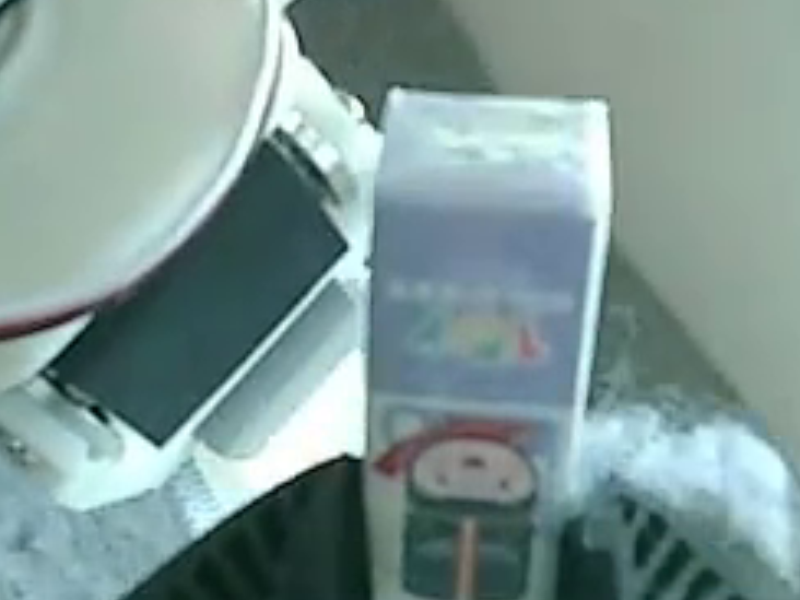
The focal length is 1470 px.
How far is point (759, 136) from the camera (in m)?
0.611
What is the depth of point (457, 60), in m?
0.745
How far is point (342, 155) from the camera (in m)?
0.154
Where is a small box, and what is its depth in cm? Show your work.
Location: (480, 427)
Edges: (368, 438), (574, 452)
Apparent size = sqrt((574 - 368)^2 + (452 - 438)^2) = 206 px
Real size ≈ 1.6 cm
Depth = focal length * real size / apparent size = 1470 * 1.6 / 206 = 11.4 cm
